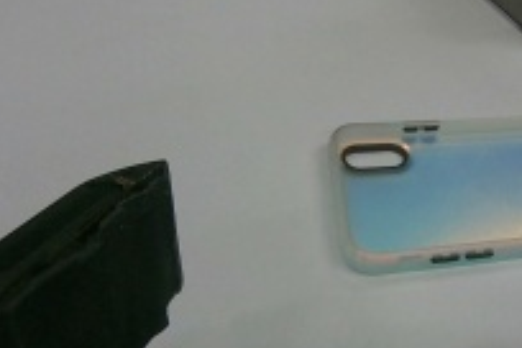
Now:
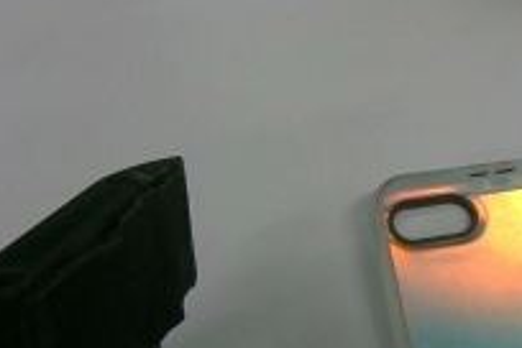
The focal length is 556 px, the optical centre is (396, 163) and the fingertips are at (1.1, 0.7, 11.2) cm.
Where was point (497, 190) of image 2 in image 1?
[426, 144]
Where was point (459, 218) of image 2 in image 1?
[395, 158]
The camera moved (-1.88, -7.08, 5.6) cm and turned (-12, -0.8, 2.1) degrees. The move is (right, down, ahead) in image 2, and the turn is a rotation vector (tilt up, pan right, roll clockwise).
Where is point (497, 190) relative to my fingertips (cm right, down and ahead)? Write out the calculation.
In image 1: (426, 144)
Lens distortion: small
Corrected for the turn = (426, 144) rotated by (12, 0.8, -2.1) degrees = (432, 23)
Shift in y = 23 - 190 = -167 px
Pixels from centre = 23 - 163 = -140 px
Depth = (focal length · move down - pixels from centre · move ahead) / shift = (556 · (-7.08) - (-140) · 5.6) / (-167) = (-3936.48 - (-784)) / (-167) = -3152.48 / (-167) = 18.9 cm
Right of the camera = (x - centre x) · depth / focal length = (497 - 396) · 18.9 / 556 = 3.4 cm
Down from the camera = (y - centre y) · depth / focal length = (190 - 163) · 18.9 / 556 = 0.9 cm
From the fingertips = (right, down, depth) - fingertips = (3.4, 0.9, 18.9) - (1.1, 0.7, 11.2) = (2.3, 0.2, 7.7) cm
If I closed now, would that point be between the fingertips? no
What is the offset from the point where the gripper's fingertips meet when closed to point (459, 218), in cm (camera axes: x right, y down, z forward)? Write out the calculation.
In image 1: (395, 158)
Lens distortion: small
Corrected for the turn = (395, 158) rotated by (12, 0.8, -2.1) degrees = (400, 39)
Shift in y = 39 - 218 = -179 px
Pixels from centre = 39 - 163 = -124 px
Depth = (focal length · move down - pixels from centre · move ahead) / shift = (556 · (-7.08) - (-124) · 5.6) / (-179) = (-3936.48 - (-694.4)) / (-179) = -3242.08 / (-179) = 18.1 cm
Right of the camera = (x - centre x) · depth / focal length = (459 - 396) · 18.1 / 556 = 2.1 cm
Down from the camera = (y - centre y) · depth / focal length = (218 - 163) · 18.1 / 556 = 1.8 cm
From the fingertips = (right, down, depth) - fingertips = (2.1, 1.8, 18.1) - (1.1, 0.7, 11.2) = (1.0, 1.1, 6.9) cm
If I closed now, would that point be between the fingertips? no
